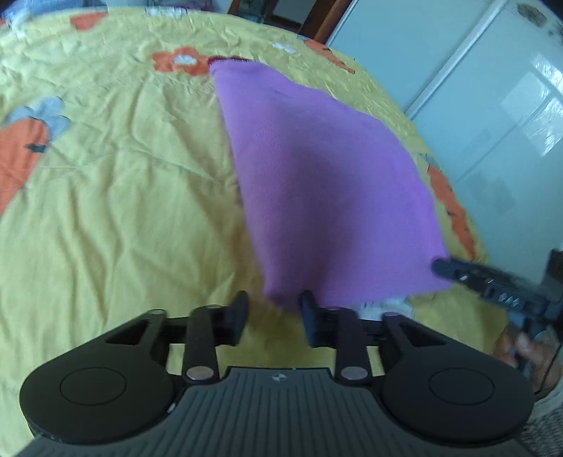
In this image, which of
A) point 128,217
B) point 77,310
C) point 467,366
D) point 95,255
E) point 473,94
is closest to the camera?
point 467,366

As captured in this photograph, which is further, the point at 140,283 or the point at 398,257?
the point at 398,257

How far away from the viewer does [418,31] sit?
2.124 ft

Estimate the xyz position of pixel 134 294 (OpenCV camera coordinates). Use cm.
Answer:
(-8.8, 3.6, 14.0)

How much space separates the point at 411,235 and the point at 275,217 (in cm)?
14.8

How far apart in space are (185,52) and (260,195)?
11.72 inches

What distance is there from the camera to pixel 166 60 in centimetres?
27.6

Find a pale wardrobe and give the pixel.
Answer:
[493,105]

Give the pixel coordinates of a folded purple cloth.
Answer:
(317, 183)

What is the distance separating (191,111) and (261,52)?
260 millimetres

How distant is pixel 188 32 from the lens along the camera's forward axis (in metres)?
0.354

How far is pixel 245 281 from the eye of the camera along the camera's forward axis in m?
0.175

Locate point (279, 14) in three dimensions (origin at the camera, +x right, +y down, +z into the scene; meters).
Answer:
(0.020, -3.308, 2.883)

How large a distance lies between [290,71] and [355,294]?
0.381 meters

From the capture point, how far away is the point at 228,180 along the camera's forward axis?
21.4 cm

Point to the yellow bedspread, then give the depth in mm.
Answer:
[123,211], 161 mm

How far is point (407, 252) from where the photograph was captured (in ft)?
0.748

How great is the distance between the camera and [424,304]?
232mm

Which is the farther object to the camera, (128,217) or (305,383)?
(128,217)

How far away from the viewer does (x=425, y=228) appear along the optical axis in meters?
0.251
